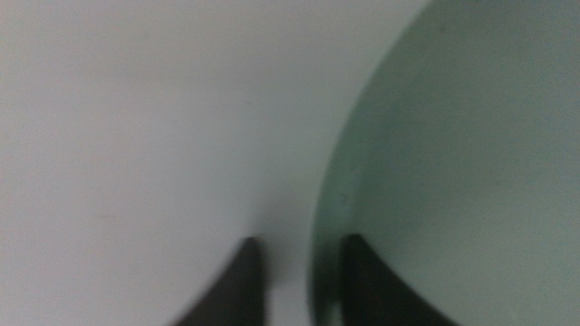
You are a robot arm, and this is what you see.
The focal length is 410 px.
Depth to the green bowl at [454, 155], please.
0.120 m

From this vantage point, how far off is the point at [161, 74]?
0.113 m

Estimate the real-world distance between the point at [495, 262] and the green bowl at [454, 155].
0.038 m

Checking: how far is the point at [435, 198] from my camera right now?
0.122 m

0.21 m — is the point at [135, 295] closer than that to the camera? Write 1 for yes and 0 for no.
1

